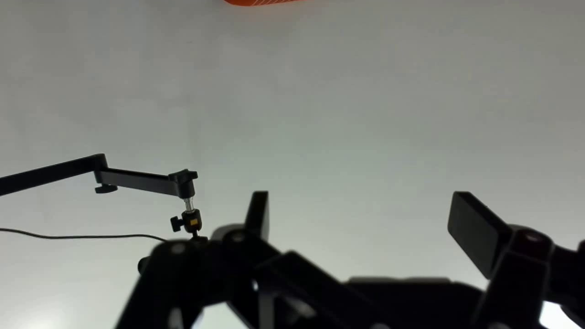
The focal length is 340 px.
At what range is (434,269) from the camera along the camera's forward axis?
45.76 inches

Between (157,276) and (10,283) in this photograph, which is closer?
(157,276)

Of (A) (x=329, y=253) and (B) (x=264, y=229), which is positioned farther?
(A) (x=329, y=253)

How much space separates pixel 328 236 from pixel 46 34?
1.08 m

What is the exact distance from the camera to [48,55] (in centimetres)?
103.7

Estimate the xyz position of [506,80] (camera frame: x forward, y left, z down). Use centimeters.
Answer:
(93.3, -58.6, -23.6)

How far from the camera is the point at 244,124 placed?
1045 mm

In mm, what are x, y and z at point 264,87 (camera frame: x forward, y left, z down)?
(1002, 91, -232)

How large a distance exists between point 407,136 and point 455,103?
15.8cm

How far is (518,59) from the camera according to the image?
913mm

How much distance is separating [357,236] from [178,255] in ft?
3.55

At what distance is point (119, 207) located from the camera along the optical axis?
1.18 m

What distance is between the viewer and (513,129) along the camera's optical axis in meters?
0.97

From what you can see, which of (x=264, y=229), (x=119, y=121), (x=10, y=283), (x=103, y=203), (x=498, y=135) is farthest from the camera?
(x=10, y=283)

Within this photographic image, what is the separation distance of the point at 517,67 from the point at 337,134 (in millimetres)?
520

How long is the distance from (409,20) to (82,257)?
53.71 inches

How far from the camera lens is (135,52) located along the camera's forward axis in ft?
3.31

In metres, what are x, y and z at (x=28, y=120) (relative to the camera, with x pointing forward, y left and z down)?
(1.108, 0.879, -0.149)

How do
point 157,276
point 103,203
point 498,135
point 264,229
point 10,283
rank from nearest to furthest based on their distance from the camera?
point 157,276
point 264,229
point 498,135
point 103,203
point 10,283

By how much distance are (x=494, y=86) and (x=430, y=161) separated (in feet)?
0.88

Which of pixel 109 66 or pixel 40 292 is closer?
pixel 109 66

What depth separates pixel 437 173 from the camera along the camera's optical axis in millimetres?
1038

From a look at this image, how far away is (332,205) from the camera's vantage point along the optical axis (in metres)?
1.10
